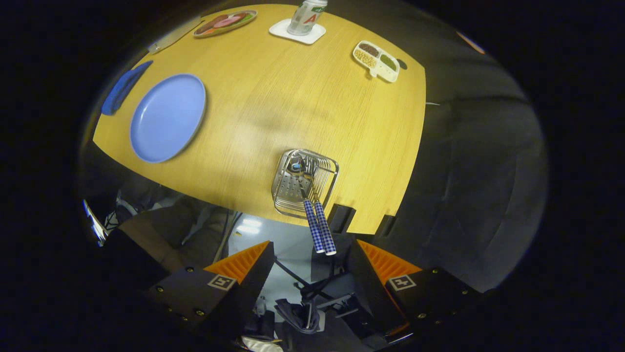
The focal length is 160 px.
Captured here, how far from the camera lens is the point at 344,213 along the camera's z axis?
0.362m

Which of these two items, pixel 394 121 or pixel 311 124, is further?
pixel 394 121

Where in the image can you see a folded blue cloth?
[124, 88]

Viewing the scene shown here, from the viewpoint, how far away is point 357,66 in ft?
0.934

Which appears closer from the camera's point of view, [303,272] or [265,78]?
[265,78]

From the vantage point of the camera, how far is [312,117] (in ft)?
0.963

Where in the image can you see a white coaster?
[281, 30]

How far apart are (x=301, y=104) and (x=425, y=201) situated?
0.615 meters

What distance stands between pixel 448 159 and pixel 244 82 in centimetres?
69.8

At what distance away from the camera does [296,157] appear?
297 mm

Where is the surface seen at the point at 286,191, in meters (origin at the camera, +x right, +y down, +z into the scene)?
(-0.058, 0.020, 0.314)

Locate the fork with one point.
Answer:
(324,226)

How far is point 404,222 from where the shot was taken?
2.027 feet

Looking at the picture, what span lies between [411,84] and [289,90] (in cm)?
38.0

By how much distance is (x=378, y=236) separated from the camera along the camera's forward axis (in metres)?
0.409

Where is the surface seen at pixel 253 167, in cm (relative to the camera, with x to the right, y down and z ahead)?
(-11.9, -3.3, 28.7)

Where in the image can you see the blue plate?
(167, 117)

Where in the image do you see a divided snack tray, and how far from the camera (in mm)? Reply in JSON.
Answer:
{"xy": [390, 73], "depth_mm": 298}

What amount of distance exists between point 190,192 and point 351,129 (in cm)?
37.9

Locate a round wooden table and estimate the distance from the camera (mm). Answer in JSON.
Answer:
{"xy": [293, 107], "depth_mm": 278}

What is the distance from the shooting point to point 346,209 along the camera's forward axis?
361 millimetres

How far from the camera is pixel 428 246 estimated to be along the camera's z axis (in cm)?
50.1

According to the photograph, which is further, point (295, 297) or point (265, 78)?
point (295, 297)
